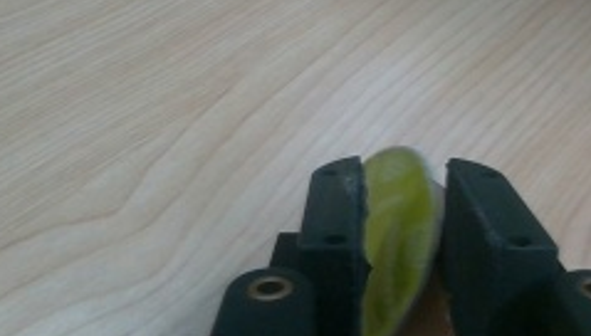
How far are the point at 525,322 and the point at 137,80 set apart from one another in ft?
0.526

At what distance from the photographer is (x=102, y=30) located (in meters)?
0.212

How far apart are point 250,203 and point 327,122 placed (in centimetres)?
4.0

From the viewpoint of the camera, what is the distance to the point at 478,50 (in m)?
0.203

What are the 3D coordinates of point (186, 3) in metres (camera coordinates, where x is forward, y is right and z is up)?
(0.219, -0.042, 0.064)

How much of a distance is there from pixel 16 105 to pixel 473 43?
166 mm

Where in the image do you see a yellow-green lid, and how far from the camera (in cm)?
(399, 228), 10.4 cm

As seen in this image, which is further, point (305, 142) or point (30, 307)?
point (305, 142)

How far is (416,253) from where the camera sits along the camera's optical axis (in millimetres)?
99

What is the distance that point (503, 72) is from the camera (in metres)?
0.197

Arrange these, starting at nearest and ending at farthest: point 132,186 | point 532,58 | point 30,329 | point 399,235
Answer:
1. point 399,235
2. point 30,329
3. point 132,186
4. point 532,58

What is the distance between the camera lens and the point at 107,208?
169 millimetres

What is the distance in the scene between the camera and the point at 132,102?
19.2cm

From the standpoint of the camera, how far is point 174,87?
19.5 centimetres

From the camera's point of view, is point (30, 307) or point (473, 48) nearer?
point (30, 307)

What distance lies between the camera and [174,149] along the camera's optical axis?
7.10 inches

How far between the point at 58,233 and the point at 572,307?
145 millimetres

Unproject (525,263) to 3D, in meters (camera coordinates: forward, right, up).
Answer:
(0.073, 0.033, -0.014)
